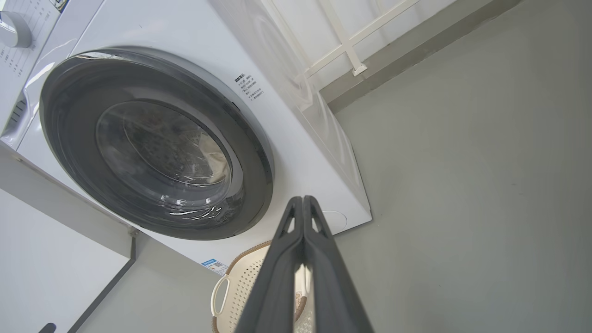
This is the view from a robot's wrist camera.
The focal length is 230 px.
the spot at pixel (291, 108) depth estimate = 40 cm
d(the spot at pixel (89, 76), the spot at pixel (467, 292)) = 70 cm
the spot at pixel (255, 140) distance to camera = 39 cm
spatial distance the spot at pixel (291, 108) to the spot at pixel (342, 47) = 82 cm
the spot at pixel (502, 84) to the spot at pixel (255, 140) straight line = 76 cm
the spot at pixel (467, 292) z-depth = 38 cm
